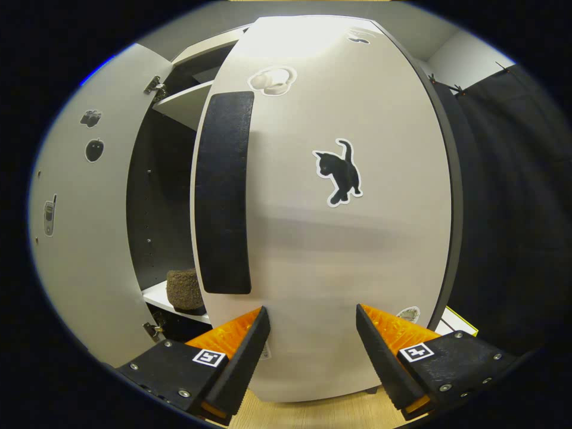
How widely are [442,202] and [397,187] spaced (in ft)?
0.19

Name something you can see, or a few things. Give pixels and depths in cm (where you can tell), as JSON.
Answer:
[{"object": "long dark handle", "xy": [223, 190], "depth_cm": 11.7}, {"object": "shoe", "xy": [184, 290]}, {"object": "cat sticker", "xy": [339, 177], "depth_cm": 14.0}]

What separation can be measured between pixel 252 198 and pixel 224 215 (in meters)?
0.03

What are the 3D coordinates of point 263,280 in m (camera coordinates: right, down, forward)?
(-0.019, 0.060, 0.145)

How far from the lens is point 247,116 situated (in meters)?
0.12

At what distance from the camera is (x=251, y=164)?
0.14m

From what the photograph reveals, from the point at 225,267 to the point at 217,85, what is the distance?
0.623 ft

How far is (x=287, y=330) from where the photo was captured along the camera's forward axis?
0.15m

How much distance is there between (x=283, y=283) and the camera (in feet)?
0.47

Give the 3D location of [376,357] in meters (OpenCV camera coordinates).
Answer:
(0.048, 0.093, 0.070)

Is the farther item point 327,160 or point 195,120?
point 195,120

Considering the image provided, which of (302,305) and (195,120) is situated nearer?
(302,305)

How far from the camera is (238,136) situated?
116mm

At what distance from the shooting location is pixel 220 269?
0.391 feet

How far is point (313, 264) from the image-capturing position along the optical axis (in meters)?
0.14

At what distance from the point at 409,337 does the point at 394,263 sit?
81 millimetres

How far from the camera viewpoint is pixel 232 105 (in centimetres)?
11.5
